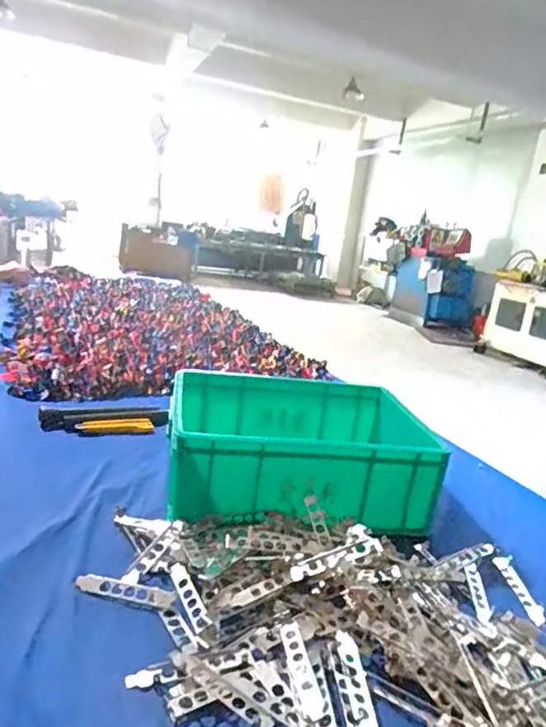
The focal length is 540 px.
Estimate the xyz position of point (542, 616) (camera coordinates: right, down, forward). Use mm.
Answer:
(336, 316, 679)

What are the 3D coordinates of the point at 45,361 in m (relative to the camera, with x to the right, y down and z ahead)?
(-0.557, -0.005, 1.336)

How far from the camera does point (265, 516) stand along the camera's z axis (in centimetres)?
76.2

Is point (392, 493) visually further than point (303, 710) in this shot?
Yes

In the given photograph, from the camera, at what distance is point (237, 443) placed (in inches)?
29.42

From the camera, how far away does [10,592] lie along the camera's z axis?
60.1 centimetres

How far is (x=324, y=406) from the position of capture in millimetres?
1046

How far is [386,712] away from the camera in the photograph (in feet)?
1.673

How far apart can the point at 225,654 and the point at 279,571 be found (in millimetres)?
129

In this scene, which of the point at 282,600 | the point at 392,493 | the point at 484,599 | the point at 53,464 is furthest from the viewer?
the point at 53,464

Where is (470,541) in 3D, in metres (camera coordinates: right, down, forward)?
(0.304, 0.275, 0.838)

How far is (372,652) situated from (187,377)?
0.578 meters

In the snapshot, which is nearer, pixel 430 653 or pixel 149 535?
pixel 430 653

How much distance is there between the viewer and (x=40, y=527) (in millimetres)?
731

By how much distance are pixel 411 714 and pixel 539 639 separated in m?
0.196

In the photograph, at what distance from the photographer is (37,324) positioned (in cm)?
171.9

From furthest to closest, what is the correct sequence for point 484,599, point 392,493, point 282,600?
point 392,493 > point 484,599 > point 282,600

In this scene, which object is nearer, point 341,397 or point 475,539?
point 475,539

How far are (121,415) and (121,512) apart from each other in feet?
1.177

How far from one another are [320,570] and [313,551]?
3.7 centimetres

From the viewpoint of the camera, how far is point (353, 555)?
658mm

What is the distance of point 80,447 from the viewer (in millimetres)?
990

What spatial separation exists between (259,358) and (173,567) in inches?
41.59
